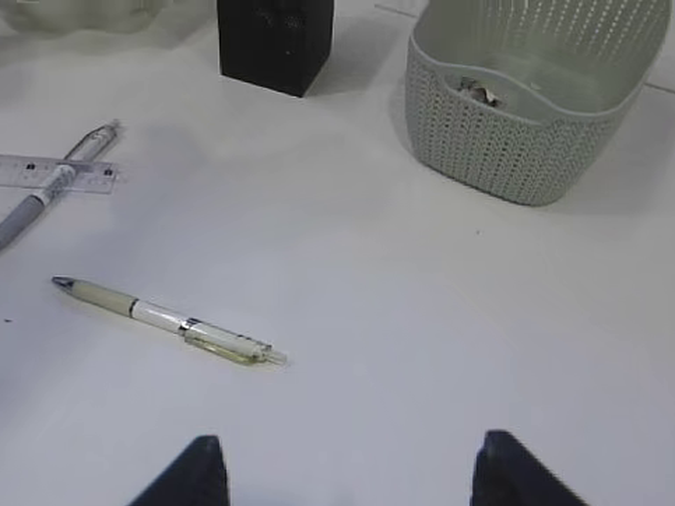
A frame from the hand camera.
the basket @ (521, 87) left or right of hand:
Right.
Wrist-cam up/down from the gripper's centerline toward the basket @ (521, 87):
Up.
